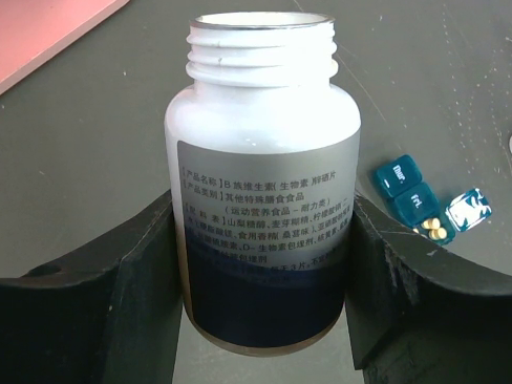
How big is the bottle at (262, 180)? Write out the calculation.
Physical size ~ 9.4 cm
Endpoints: (262, 13), (262, 355)
Size in the image = 355 - 13 = 342 px
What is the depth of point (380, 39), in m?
0.442
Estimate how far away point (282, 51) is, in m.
0.090
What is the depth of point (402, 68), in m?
0.436
